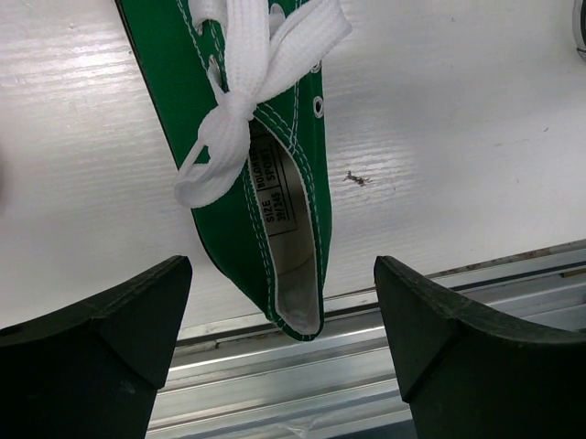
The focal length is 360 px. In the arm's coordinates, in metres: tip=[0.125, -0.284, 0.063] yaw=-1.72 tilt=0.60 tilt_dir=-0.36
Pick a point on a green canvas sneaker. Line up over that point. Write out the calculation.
Green canvas sneaker: pixel (231, 68)
Where the gripper would land: (281, 263)
Offset right in the image ~ -0.016 m
Offset up in the image ~ 0.070 m
Image right, in the arm's axes = (cos(yaw), sin(yaw)) = (cos(-1.72), sin(-1.72)) = (-0.149, -0.989)
Image up, in the arm's axes = (-sin(yaw), cos(yaw)) = (0.989, -0.149)
Move = offset right * image right + offset up * image up = -0.016 * (-0.149, -0.989) + 0.070 * (0.989, -0.149) = (0.072, 0.005) m
New position = tip + move = (0.125, -0.284) + (0.072, 0.005) = (0.197, -0.279) m
Distance to move = sqrt(0.072**2 + 0.005**2) = 0.072 m
Lined up already (within 0.02 m)? 0.072 >= 0.02, so no
